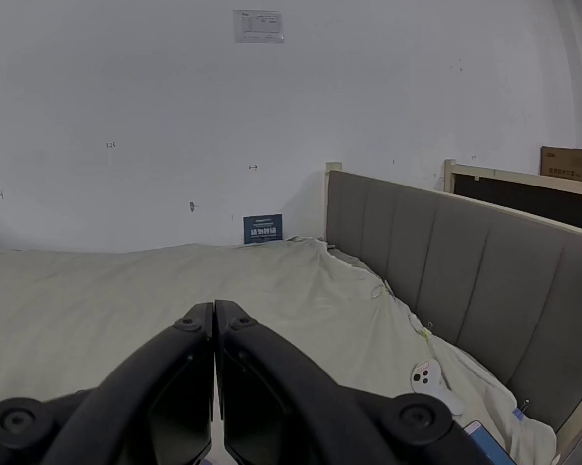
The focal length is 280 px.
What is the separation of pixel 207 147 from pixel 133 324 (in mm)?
770

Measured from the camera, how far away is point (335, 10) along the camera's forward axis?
1078 mm

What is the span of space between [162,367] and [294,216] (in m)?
1.24

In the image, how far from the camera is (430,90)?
1362mm

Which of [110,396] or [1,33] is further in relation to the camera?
[1,33]

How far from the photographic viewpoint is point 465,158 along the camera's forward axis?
1569 millimetres

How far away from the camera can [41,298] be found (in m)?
0.59

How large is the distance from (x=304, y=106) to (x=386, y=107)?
0.45m

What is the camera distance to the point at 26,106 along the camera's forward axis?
2.474 feet

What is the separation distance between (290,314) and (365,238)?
373mm

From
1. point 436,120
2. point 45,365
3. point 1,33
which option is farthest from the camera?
point 436,120

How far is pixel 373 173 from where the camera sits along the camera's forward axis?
137.0cm

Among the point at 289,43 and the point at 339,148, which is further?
the point at 339,148

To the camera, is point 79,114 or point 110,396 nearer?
point 110,396

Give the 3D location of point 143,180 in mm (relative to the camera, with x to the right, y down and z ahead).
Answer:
(-610, -208, 1041)

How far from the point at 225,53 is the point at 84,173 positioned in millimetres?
811

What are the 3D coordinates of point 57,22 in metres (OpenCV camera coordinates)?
(-0.991, -0.919, 0.679)

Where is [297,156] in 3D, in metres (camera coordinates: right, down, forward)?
(0.037, -0.335, 1.221)

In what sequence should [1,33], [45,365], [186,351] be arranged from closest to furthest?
1. [186,351]
2. [45,365]
3. [1,33]

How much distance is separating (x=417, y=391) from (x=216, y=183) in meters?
1.02

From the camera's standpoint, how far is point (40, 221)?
3.050 ft

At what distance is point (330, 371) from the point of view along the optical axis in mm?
515

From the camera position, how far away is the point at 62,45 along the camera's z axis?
28.79 inches
